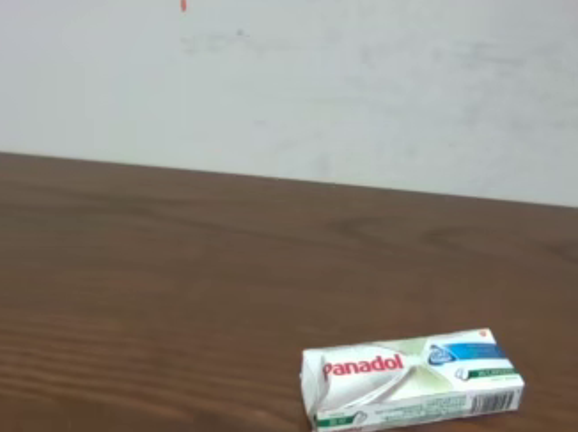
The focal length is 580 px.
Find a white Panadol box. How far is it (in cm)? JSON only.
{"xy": [396, 383], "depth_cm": 32.0}
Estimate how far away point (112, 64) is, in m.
0.570
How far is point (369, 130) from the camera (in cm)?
58.2
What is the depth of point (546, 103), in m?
0.552
